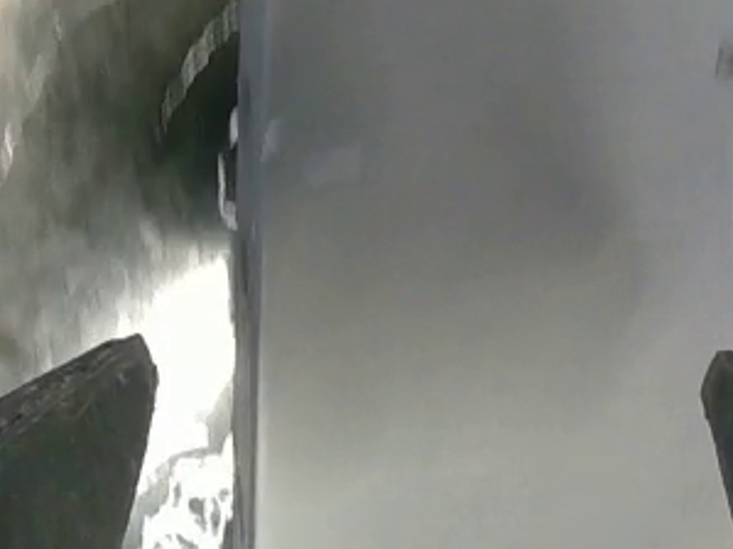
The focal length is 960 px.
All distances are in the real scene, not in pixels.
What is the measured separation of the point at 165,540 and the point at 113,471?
93 mm

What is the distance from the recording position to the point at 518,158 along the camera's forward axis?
157 mm

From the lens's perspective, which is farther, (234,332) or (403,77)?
(234,332)

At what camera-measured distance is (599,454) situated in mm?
181

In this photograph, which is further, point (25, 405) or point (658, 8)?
point (658, 8)

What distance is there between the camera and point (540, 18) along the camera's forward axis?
0.489 ft

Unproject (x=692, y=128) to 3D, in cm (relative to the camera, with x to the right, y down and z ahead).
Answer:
(5.7, -2.5, 16.1)

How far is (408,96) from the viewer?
0.150 meters

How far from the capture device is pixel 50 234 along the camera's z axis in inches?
7.53

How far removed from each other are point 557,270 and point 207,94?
0.076 metres

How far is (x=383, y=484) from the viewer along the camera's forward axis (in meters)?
0.174

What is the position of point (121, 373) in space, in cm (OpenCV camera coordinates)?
(-3.4, 1.4, 13.6)

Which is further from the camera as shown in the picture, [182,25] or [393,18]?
[182,25]

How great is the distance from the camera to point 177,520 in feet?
0.718

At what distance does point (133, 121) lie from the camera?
7.35 inches

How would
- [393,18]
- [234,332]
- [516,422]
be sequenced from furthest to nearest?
[234,332]
[516,422]
[393,18]

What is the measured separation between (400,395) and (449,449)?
0.050 feet

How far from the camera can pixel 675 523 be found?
191mm

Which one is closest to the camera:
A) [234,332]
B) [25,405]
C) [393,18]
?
[25,405]

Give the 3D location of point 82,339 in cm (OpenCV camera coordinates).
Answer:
(-5.7, 1.3, 20.0)

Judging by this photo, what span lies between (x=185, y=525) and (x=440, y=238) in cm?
10.2

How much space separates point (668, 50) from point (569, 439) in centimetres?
7.4
